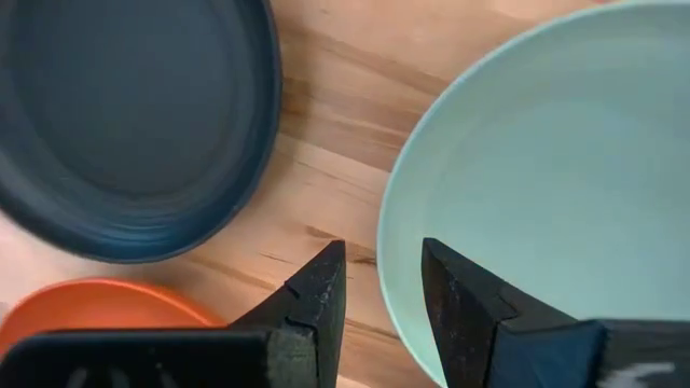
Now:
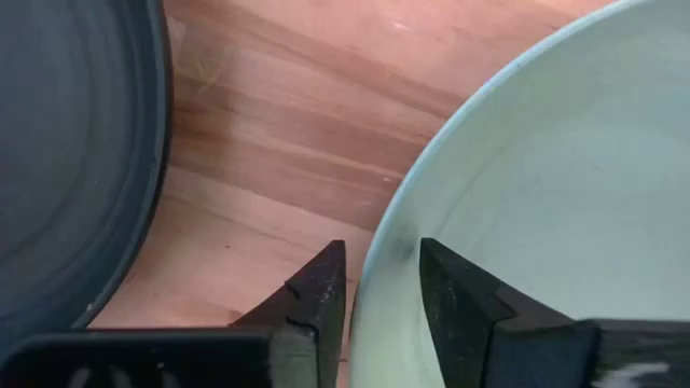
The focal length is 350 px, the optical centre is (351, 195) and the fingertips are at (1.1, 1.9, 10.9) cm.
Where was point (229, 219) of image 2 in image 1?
[309, 165]
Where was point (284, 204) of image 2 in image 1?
[342, 156]
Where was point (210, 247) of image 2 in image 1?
[298, 184]
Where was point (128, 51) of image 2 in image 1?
[256, 62]
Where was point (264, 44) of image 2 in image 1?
[333, 55]
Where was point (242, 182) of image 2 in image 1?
[316, 142]
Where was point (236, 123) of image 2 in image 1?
[313, 104]
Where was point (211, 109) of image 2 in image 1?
[299, 96]
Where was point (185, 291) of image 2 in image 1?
[282, 212]
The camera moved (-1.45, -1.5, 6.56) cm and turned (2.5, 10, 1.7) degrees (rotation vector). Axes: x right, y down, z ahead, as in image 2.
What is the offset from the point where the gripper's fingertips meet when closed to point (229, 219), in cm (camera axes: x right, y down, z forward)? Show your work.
Match in image 1: (309, 165)
Lens distortion: small
With the camera's turn undone = (309, 165) rotated by (-2.5, -10, -1.7) degrees = (245, 182)
Shift in y = 182 - 219 = -37 px
Pixels from centre = 182 - 195 = -13 px
Depth = (focal length * move down - pixels from centre * move ahead) / shift = (350 * (-1.5) - (-13) * 6.56) / (-37) = (-525 - (-85.28)) / (-37) = -439.72 / (-37) = 11.9 cm
Right of the camera = (x - centre x) * depth / focal length = (229 - 351) * 11.9 / 350 = -4.1 cm
Down from the camera = (y - centre y) * depth / focal length = (219 - 195) * 11.9 / 350 = 0.8 cm
Offset = (right, down, depth) - fingertips = (-4.1, 0.8, 11.9) - (1.1, 1.9, 10.9) = (-5.2, -1.1, 1.0) cm
Would closing now pinch that exact spot? no
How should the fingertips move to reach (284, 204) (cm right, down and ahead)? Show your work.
Match in image 1: (342, 156)
Lens distortion: small
With the camera's turn undone = (342, 156) rotated by (-2.5, -10, -1.7) degrees = (279, 172)
Shift in y = 172 - 204 = -32 px
Pixels from centre = 172 - 195 = -23 px
Depth = (focal length * move down - pixels from centre * move ahead) / shift = (350 * (-1.5) - (-23) * 6.56) / (-32) = (-525 - (-150.88)) / (-32) = -374.12 / (-32) = 11.7 cm
Right of the camera = (x - centre x) * depth / focal length = (284 - 351) * 11.7 / 350 = -2.2 cm
Down from the camera = (y - centre y) * depth / focal length = (204 - 195) * 11.7 / 350 = 0.3 cm
Offset = (right, down, depth) - fingertips = (-2.2, 0.3, 11.7) - (1.1, 1.9, 10.9) = (-3.3, -1.6, 0.8) cm
Would closing now pinch that exact spot? maybe
